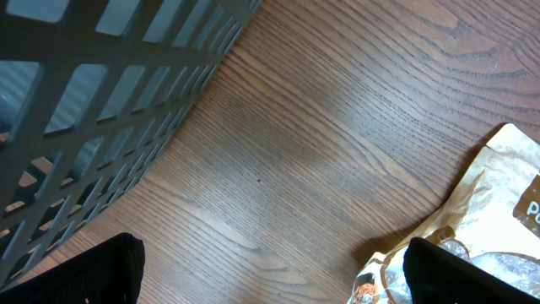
(1) I need to center on the beige snack bag near [483, 226]. Shift left or right?
A: right B: left
Solution: A
(2) What's the approach-axis offset to the beige snack bag near [483, 226] from the fingertips?
A: 6 centimeters B: 21 centimeters C: 38 centimeters D: 11 centimeters
Solution: D
